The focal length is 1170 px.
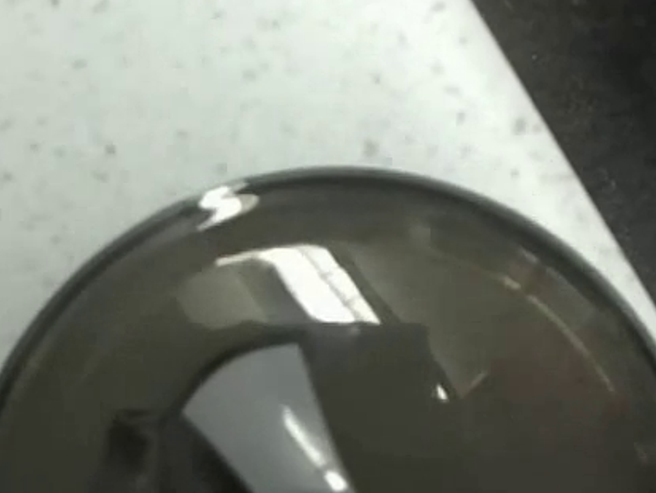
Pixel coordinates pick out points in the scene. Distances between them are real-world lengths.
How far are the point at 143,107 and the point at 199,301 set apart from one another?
0.106 ft

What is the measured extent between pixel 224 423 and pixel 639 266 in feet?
3.04

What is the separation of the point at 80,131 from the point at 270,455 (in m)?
0.06

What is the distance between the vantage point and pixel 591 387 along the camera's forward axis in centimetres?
17.1

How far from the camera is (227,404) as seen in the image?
6.32 inches

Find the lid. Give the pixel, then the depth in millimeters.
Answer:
(343, 454), 163 millimeters

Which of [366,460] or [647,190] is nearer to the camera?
[366,460]

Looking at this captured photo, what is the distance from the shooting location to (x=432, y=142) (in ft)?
0.59

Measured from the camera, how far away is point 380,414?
0.17m

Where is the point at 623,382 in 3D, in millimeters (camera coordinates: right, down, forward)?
(42, 20, 172)

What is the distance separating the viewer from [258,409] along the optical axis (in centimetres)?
16.1

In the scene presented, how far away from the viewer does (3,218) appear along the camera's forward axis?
175 mm

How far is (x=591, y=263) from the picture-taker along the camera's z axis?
0.18m

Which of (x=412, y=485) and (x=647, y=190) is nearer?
(x=412, y=485)

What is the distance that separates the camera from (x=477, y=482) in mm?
167

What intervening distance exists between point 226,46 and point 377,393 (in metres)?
0.06

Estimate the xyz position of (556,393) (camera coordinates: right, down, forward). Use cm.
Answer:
(3.2, 2.1, 17.0)
